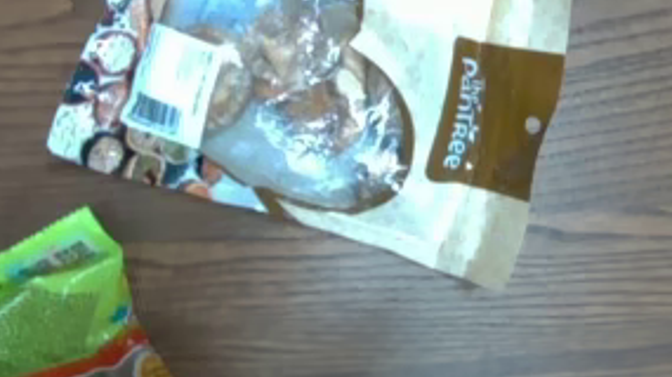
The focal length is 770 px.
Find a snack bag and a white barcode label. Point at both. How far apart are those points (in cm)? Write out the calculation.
Snack bag: at (331, 104), depth ~ 35.5 cm
White barcode label: at (168, 93), depth ~ 34.1 cm
Difference across the image ~ 7.1 cm
Depth difference = 35.5 - 34.1 = 1.4 cm
Total distance = sqrt(difference across the image**2 + depth difference**2) = sqrt(7.1**2 + 1.4**2) = 7.2 cm
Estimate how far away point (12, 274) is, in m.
0.31
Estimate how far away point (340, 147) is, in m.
0.36
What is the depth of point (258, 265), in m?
0.37
